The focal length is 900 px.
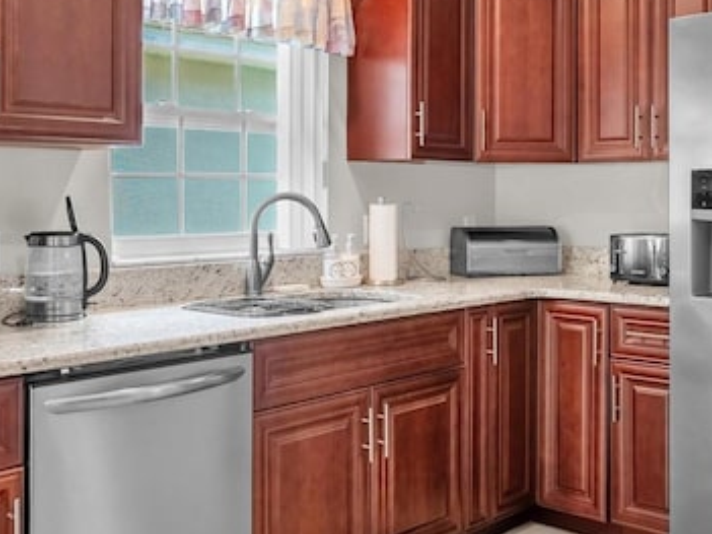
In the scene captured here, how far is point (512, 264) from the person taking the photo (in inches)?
151

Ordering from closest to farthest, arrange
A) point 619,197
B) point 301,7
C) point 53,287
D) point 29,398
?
point 29,398, point 53,287, point 301,7, point 619,197

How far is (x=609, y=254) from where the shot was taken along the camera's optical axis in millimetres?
3790

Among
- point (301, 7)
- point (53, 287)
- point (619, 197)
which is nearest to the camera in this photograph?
point (53, 287)

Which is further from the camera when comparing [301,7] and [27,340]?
[301,7]

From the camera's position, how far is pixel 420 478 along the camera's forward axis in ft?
9.86

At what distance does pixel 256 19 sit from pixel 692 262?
1.67 metres

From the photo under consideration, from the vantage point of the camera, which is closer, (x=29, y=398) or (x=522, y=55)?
(x=29, y=398)

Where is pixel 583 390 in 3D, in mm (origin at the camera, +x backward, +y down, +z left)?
(-3308, 452, -834)

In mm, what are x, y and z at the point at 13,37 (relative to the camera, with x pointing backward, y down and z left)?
(-2248, -576, 860)

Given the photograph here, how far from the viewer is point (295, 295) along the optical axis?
10.5 feet

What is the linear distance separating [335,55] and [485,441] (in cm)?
160

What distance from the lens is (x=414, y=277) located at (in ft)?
12.7

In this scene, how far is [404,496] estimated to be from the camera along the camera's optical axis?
116 inches

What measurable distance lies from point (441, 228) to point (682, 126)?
1.48 m

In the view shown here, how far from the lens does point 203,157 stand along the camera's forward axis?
10.6 feet

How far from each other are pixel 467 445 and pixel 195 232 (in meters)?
1.21

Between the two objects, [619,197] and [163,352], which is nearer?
[163,352]

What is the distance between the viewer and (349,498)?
2.75m

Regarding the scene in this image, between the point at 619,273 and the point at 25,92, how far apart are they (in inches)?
90.9

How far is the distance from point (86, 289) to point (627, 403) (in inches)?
73.8

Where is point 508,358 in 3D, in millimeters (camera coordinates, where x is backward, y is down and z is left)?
(-3306, 333, -559)

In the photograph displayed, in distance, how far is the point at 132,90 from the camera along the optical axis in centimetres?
252
